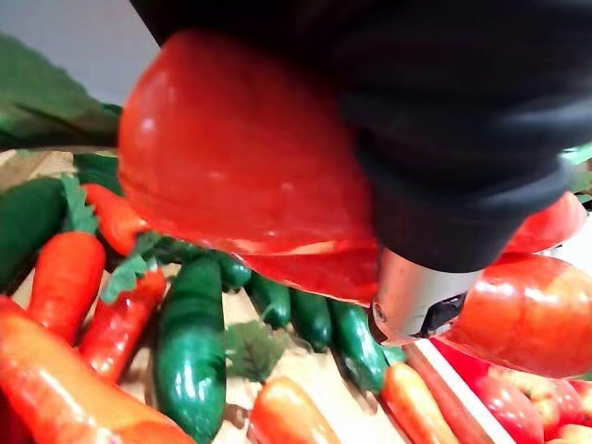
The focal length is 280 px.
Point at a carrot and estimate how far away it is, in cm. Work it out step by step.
Location: (405, 393)
Edges: (397, 421), (433, 398)
Apparent size = √((433 - 397)² + (421 - 398)²) = 43 px
Physical size ≈ 4.2 cm
Distance = focal length · physical size / apparent size = 280 · 4.2 / 43 = 27.3 cm
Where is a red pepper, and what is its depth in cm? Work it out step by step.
Location: (117, 324)
Edges: (97, 305), (142, 330)
Apparent size = √((142 - 97)² + (330 - 305)²) = 51 px
Physical size ≈ 3.8 cm
Distance = focal length · physical size / apparent size = 280 · 3.8 / 51 = 20.9 cm
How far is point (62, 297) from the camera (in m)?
0.200
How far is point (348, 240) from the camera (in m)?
0.086
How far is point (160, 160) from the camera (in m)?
0.075
